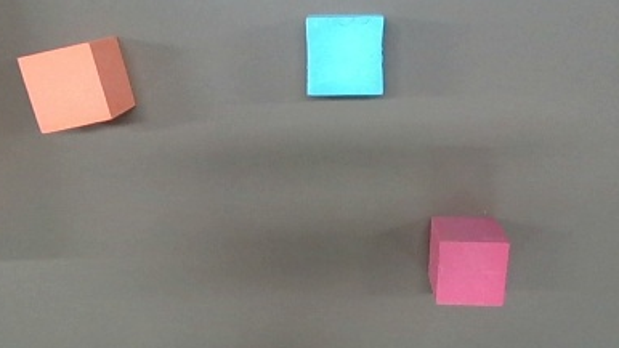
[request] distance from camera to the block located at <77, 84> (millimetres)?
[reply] Depth: 480 millimetres.
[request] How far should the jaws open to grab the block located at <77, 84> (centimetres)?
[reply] Around 7.9 centimetres across.
